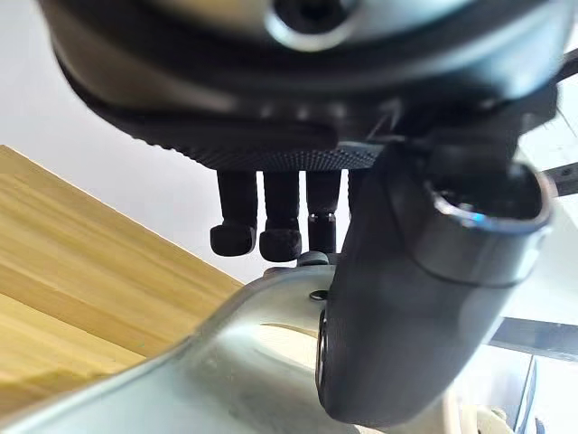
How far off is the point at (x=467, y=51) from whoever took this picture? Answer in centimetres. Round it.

Relative to the camera, the point at (x=467, y=51) sits at a depth of 4 centimeters.

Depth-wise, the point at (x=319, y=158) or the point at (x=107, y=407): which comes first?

Checking the point at (x=319, y=158) against the point at (x=107, y=407), the one with less depth is the point at (x=319, y=158).

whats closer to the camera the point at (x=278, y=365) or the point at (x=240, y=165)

Checking the point at (x=278, y=365) against the point at (x=240, y=165), the one with less depth is the point at (x=240, y=165).

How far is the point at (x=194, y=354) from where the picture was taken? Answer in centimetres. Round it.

Seen from the camera, the point at (x=194, y=354) lies at a depth of 13 centimeters.

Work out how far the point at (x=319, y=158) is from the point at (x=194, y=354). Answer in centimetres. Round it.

The real-world distance between the point at (x=319, y=158) and the point at (x=194, y=354) is approximately 11 centimeters.

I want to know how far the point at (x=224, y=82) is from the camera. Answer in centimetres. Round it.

The camera's distance to the point at (x=224, y=82) comes out to 5 centimeters.

